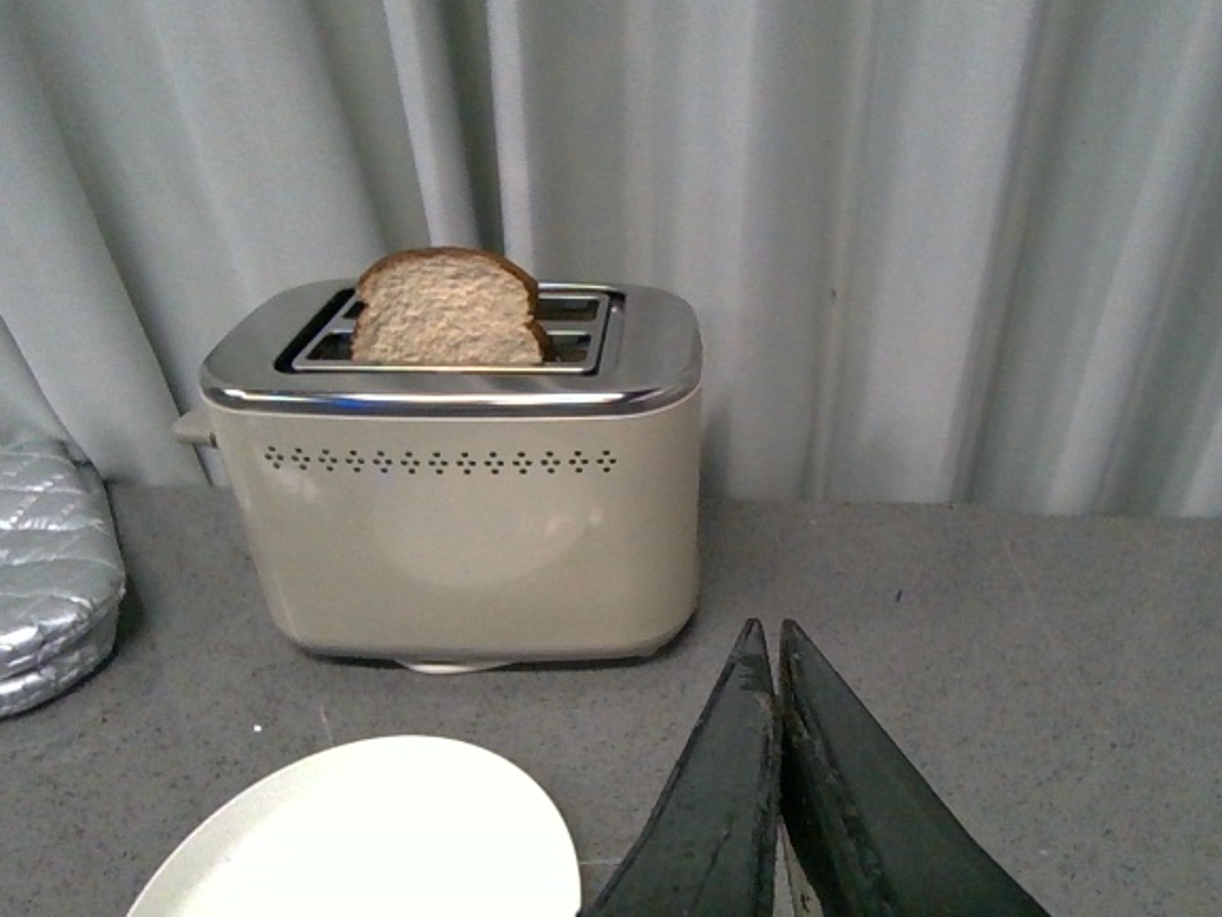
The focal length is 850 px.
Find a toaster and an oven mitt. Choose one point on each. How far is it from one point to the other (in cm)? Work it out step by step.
Toaster: pixel (445, 517), depth: about 42.2 cm
Oven mitt: pixel (64, 579), depth: about 48.5 cm
Offset across the image: about 24.4 cm
Depth offset = 48.5 - 42.2 = 6.3 cm
Total distance = sqrt(offset across the image^2 + depth offset^2) = sqrt(24.4^2 + 6.3^2) = 25.2 cm
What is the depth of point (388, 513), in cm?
42.1
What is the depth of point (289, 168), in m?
0.519
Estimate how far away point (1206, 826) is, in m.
0.404
